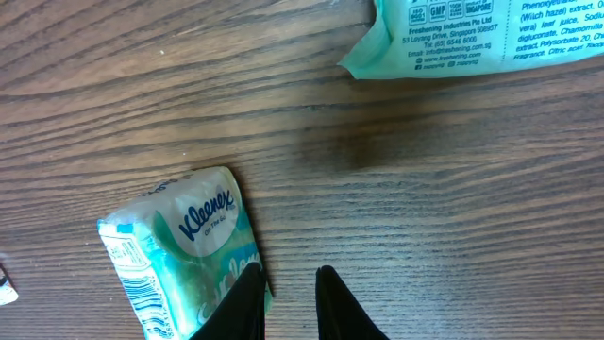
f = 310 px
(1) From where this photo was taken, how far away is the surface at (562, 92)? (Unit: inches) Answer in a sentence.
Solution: Looking through the camera, the surface at (562, 92) is about 4.0 in away.
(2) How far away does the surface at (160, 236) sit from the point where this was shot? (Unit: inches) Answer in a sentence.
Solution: From where the picture was taken, the surface at (160, 236) is about 3.6 in away.
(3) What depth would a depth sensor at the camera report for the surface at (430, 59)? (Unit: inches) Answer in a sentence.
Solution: In camera coordinates, the surface at (430, 59) has a depth of 3.3 in.
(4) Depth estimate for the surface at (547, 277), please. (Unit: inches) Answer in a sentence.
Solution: The range from the camera to the surface at (547, 277) is 4.8 in.
